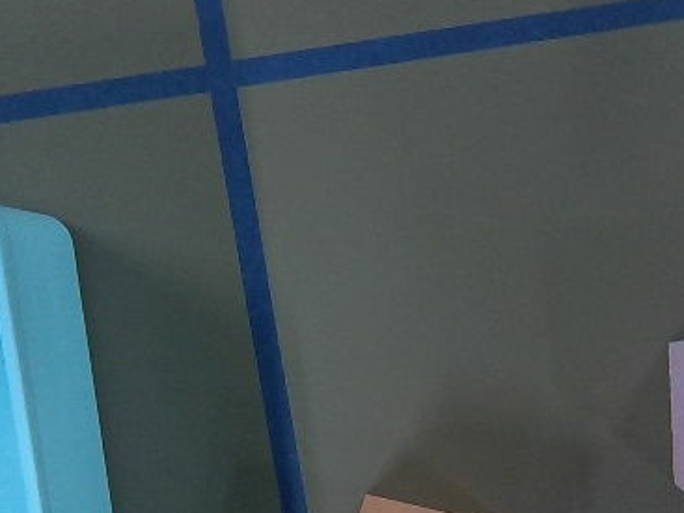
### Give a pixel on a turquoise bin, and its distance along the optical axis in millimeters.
(x=64, y=471), 273 mm

